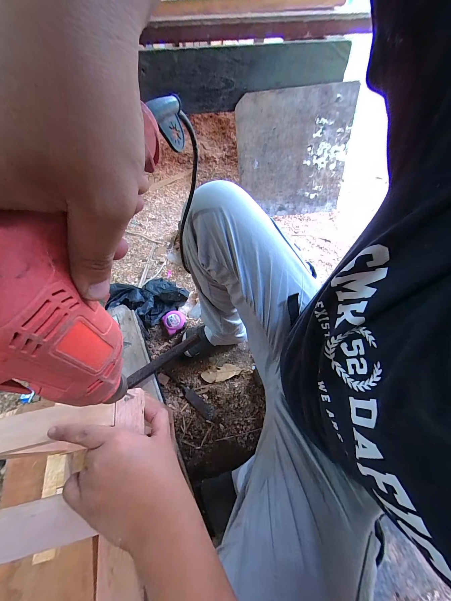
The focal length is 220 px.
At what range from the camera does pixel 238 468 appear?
601mm

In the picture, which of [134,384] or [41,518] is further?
[134,384]

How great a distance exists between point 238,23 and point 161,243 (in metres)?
0.845

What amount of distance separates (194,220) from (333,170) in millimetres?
985

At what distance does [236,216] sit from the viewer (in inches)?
14.57

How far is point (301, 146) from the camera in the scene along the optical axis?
976 mm

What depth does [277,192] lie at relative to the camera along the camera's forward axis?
3.529 feet

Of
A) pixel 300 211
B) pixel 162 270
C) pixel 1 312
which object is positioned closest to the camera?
pixel 1 312

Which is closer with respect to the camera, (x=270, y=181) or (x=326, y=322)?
(x=326, y=322)

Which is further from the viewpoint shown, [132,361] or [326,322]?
[132,361]

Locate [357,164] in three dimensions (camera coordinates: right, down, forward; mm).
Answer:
(724, -744, 1228)

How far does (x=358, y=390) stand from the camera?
20.3 cm

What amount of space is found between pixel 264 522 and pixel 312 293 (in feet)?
1.192

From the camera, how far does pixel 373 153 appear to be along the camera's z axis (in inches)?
46.44

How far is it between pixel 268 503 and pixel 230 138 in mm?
1572

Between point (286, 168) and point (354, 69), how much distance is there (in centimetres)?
38.4

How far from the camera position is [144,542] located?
0.204m

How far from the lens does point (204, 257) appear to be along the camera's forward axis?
15.84 inches

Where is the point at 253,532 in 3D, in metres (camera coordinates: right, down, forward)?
(0.035, 0.292, 0.282)

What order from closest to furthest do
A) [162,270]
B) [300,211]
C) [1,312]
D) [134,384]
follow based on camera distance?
[1,312] → [134,384] → [162,270] → [300,211]

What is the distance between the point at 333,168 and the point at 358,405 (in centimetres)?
115.2

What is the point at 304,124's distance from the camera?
92.7 centimetres

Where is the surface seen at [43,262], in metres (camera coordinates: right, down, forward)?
(-0.089, -0.018, 0.109)
